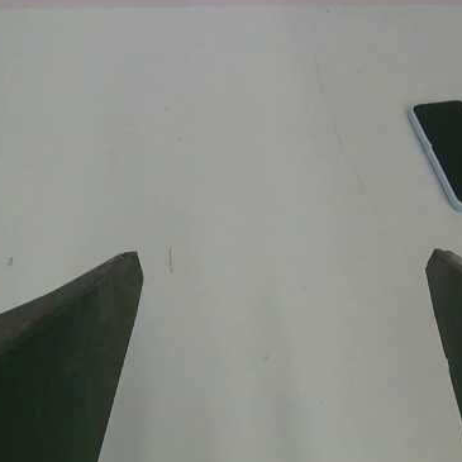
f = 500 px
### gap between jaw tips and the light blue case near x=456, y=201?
About 39.7 centimetres.

